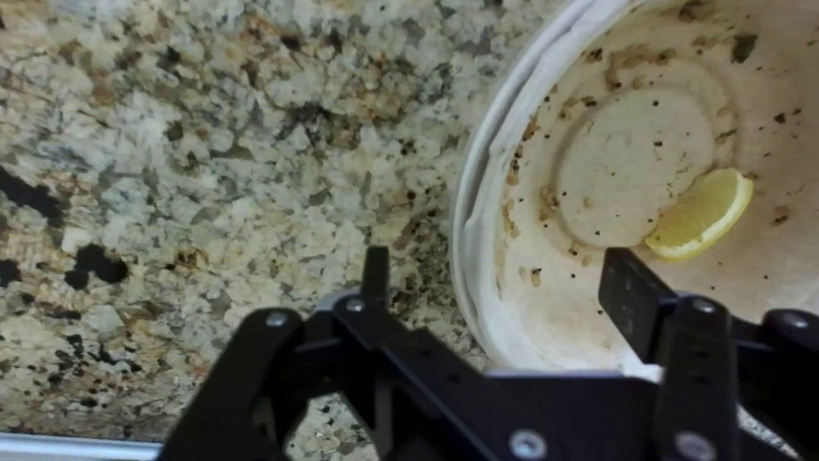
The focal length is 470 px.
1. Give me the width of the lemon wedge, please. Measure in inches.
1.0 inches
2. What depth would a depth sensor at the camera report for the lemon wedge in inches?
9.1 inches
